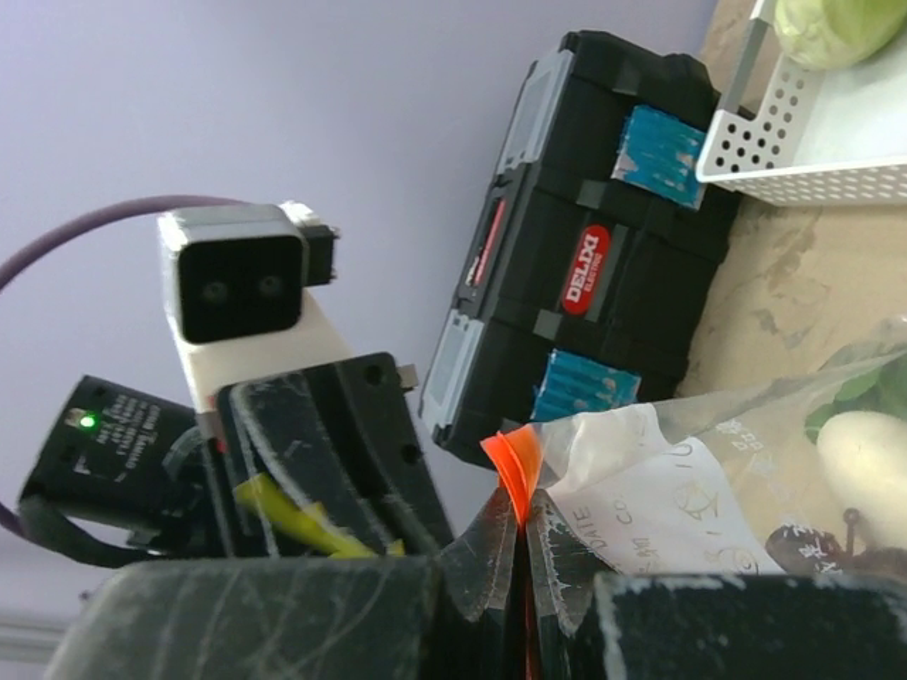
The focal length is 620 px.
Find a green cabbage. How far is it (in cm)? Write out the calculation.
Pixel: (835, 31)
Edges: (777, 34), (894, 34)
Size in pixels = 894 - 777 = 117 px
Actual size ≈ 8.0 cm
Distance = focal length × actual size / size in pixels = 620 × 8.0 / 117 = 42.4 cm
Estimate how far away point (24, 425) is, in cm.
64.2
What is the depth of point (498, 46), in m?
0.714
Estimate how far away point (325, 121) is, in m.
0.674
